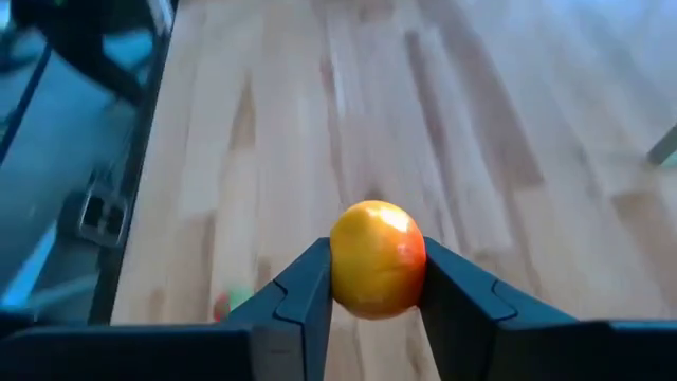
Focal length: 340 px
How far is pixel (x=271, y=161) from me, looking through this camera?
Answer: 0.354 m.
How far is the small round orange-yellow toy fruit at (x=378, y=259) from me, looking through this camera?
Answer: 0.088 m.
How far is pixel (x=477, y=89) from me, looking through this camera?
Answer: 0.357 m.
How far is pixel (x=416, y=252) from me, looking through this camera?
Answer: 0.091 m.
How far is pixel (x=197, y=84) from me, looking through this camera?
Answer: 0.429 m.
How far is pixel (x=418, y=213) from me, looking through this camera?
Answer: 0.303 m.
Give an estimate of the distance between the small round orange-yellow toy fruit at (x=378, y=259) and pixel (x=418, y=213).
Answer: 0.222 m.
